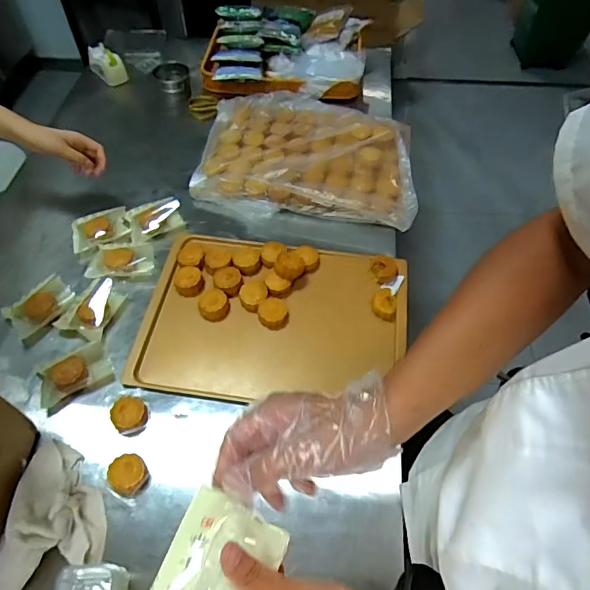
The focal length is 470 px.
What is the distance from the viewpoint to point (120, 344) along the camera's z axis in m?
0.76

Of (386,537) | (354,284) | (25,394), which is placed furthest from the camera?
(354,284)

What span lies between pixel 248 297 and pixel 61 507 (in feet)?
1.31

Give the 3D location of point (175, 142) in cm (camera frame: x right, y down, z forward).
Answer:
(-27.6, -35.3, 108.2)

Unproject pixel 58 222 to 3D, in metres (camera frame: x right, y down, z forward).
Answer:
(-0.468, -0.143, 0.925)

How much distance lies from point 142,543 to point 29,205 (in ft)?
2.49

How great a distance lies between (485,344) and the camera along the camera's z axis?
0.37 metres

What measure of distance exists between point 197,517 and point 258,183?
0.69 meters

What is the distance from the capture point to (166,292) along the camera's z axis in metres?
0.81

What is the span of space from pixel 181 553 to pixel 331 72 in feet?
3.63

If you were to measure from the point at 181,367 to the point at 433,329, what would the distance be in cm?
49.3

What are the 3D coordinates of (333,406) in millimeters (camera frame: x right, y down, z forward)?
(28, 81, 342)

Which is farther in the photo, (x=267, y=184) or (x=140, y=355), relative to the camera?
(x=267, y=184)

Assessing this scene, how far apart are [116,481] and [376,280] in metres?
0.52

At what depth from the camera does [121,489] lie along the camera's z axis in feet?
2.02

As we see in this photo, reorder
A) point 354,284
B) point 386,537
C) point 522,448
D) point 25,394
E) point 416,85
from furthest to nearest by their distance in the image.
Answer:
point 416,85
point 354,284
point 25,394
point 386,537
point 522,448

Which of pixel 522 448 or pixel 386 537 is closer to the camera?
pixel 522 448

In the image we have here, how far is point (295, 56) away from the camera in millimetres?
1155

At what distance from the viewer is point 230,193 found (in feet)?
3.05

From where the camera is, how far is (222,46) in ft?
3.79

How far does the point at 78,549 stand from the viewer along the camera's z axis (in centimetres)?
59.8

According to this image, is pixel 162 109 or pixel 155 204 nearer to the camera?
pixel 155 204

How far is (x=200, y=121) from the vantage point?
1.09m
